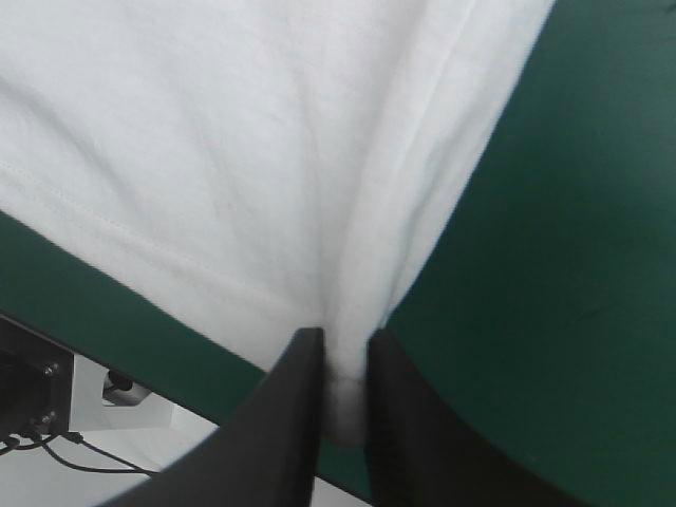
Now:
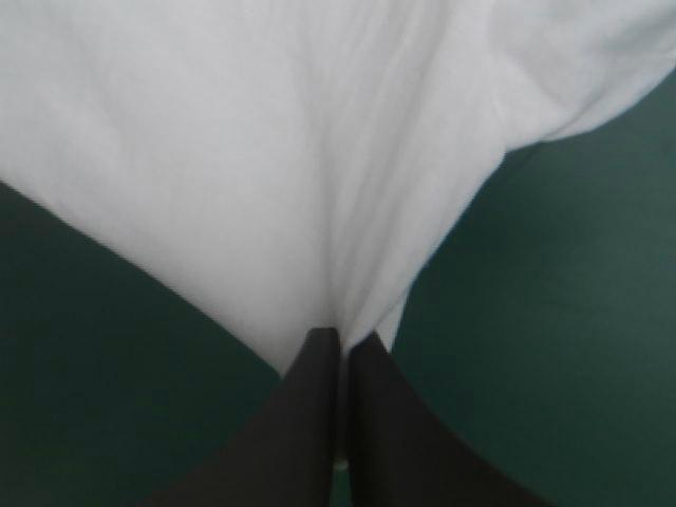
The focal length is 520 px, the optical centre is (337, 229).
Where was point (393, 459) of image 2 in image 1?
on the gripper
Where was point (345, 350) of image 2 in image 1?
on the gripper
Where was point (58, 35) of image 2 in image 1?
out of view
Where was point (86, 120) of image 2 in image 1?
out of view
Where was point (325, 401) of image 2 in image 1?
on the gripper
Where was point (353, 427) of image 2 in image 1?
on the gripper
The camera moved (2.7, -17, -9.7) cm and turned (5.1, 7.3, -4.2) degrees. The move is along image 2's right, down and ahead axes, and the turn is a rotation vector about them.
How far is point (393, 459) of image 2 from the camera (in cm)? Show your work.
In image 1: it moves with the camera, so can't triangulate
Estimated depth ≈ 7.0 cm
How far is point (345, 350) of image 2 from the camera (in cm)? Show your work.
In image 1: it moves with the camera, so can't triangulate
Estimated depth ≈ 10.7 cm
